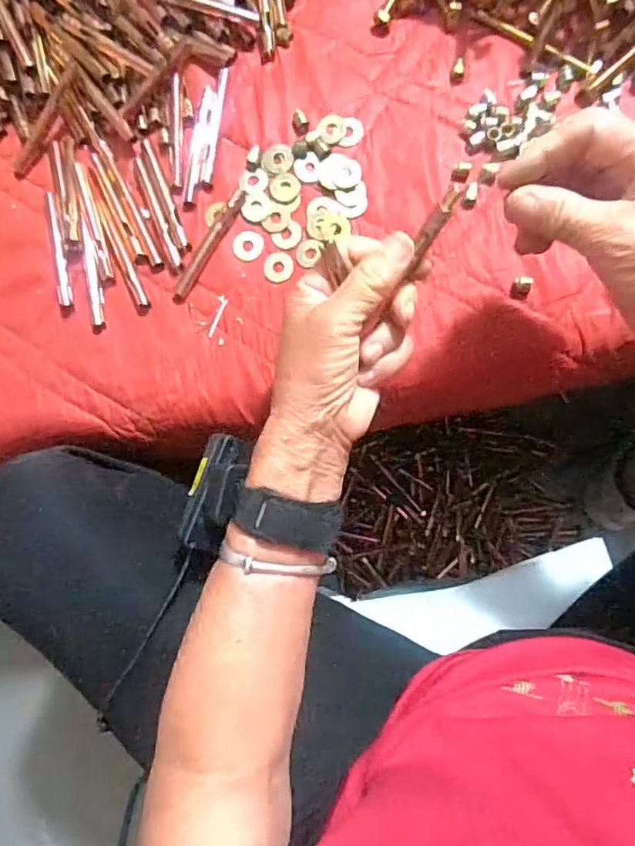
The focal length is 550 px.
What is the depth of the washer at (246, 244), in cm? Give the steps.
Endpoints: (232, 246), (264, 246)
Real span: about 2.3 cm
Span in the image = 264 - 232 = 32 px
Distance from the camera = focal length * real span / span in the image = 550 * 2.3 / 32 = 39.5 cm
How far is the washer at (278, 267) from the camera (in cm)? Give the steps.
Endpoints: (278, 251), (278, 283)
Real span: about 2.3 cm
Span in the image = 283 - 251 = 32 px
Distance from the camera = focal length * real span / span in the image = 550 * 2.3 / 32 = 39.5 cm
